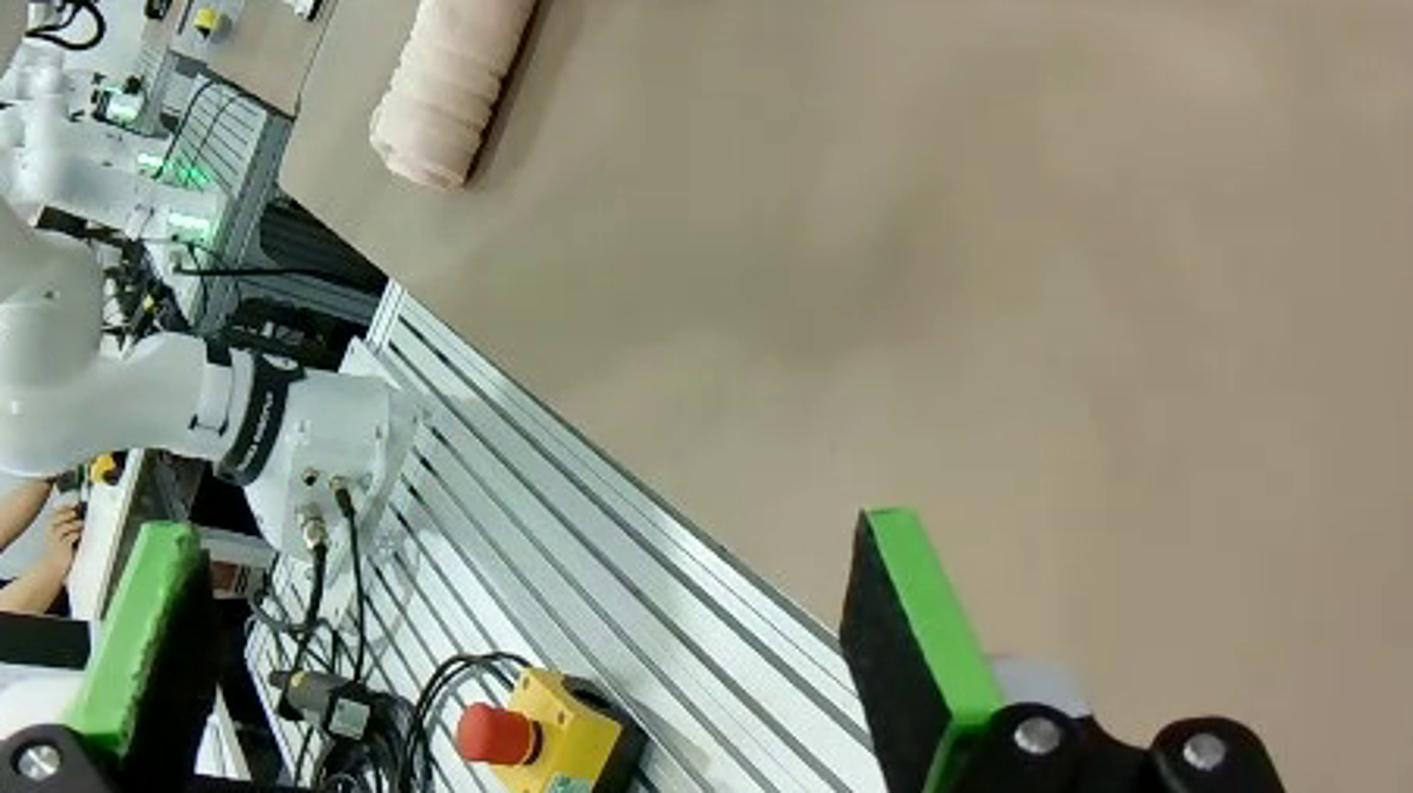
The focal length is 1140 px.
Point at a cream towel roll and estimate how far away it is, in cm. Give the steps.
Pixel: (468, 36)
Edge pixels: (417, 13), (517, 51)
Apparent size = sqrt((517 - 417)^2 + (51 - 13)^2) = 107 px
Physical size: about 7.3 cm
Depth = focal length * physical size / apparent size = 1140 * 7.3 / 107 = 77.8 cm
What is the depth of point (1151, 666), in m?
0.283
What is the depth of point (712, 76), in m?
0.563
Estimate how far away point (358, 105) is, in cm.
104.9
